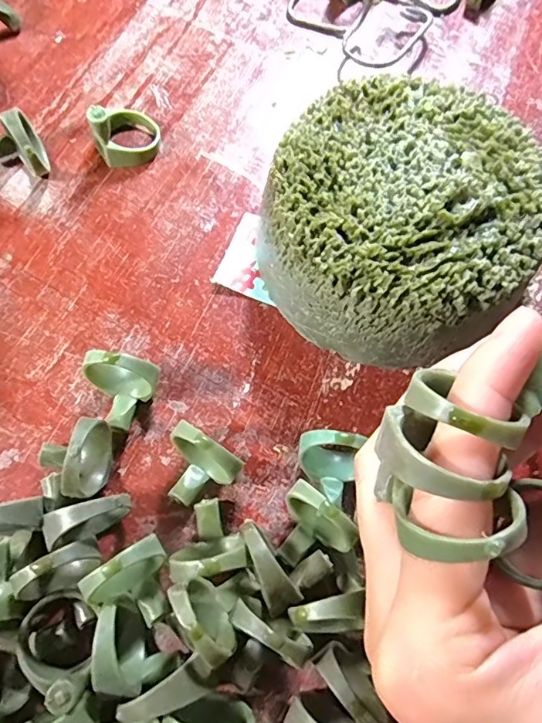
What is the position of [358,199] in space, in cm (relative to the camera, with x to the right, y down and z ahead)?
(3.0, -5.5, 16.8)

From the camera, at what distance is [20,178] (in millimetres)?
221

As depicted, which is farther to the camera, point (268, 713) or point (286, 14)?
point (286, 14)

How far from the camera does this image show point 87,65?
0.242 metres

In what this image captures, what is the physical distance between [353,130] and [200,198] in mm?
76

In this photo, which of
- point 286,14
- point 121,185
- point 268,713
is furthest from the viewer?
point 286,14

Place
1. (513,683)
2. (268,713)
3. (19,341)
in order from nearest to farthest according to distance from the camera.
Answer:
(513,683) → (268,713) → (19,341)

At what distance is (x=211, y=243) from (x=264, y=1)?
5.75 inches

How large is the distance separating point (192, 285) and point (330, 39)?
151 mm

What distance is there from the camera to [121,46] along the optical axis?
0.247 metres

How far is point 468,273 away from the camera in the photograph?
0.161m

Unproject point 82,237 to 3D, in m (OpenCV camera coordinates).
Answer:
(-0.081, -0.053, 0.212)

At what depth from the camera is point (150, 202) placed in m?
0.218

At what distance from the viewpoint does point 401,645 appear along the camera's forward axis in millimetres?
100

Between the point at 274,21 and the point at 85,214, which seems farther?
the point at 274,21

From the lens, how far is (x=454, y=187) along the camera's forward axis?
6.62 inches

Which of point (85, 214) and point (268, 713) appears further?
point (85, 214)

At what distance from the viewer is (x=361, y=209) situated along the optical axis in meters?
0.167

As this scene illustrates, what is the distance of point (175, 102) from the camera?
0.777ft

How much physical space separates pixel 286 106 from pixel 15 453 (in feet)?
0.635

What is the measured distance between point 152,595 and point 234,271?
12.6 centimetres

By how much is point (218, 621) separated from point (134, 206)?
0.553 ft

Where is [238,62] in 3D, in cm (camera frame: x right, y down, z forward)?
(-1.6, -14.8, 24.6)
